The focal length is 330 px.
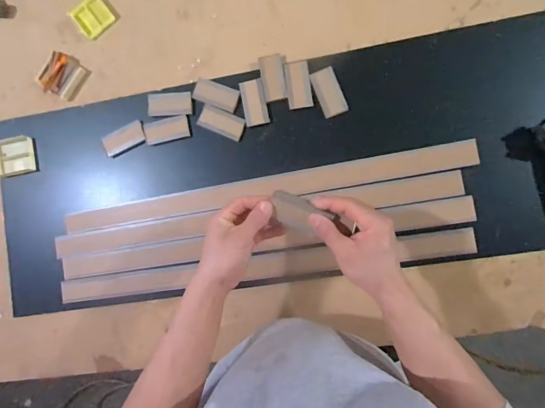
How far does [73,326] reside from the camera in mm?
652

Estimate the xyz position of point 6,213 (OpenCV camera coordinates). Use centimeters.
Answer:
(-47.6, 1.6, 59.7)

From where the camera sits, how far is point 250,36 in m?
0.580

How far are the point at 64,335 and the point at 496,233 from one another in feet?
2.624

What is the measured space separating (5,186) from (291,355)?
1.884ft

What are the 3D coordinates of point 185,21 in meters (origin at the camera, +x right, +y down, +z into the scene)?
(-0.158, -0.332, 0.604)

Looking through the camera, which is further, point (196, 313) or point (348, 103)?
point (348, 103)

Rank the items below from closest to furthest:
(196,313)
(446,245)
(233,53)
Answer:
1. (196,313)
2. (446,245)
3. (233,53)

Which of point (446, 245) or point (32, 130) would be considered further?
point (32, 130)

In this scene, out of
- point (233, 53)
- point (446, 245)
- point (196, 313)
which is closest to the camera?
point (196, 313)

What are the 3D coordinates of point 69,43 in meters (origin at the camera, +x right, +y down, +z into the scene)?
(-0.371, -0.294, 0.610)

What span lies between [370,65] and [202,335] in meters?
0.488

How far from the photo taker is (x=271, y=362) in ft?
1.244

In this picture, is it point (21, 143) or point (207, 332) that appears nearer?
point (207, 332)

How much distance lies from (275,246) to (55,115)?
445 millimetres

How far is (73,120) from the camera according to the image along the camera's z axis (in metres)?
0.583

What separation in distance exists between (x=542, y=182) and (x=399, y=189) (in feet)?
0.673

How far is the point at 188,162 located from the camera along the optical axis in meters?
0.596

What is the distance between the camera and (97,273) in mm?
616

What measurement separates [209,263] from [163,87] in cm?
35.8

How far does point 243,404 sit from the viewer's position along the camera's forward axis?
1.066 ft

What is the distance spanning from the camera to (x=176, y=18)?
60.5cm

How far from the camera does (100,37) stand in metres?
0.611
